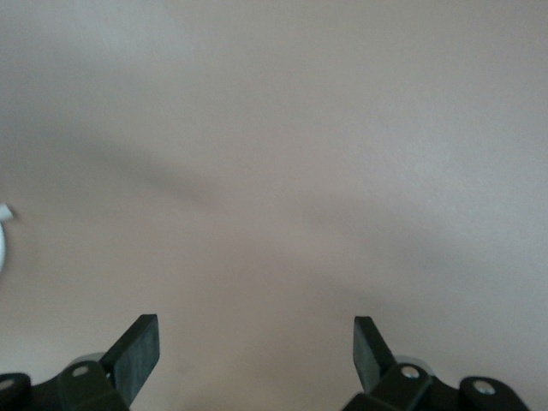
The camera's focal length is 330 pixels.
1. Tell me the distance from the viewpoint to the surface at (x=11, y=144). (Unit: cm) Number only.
33.8
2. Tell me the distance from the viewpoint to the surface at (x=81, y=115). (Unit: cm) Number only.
33.3
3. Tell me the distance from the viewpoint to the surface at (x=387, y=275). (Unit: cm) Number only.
38.9
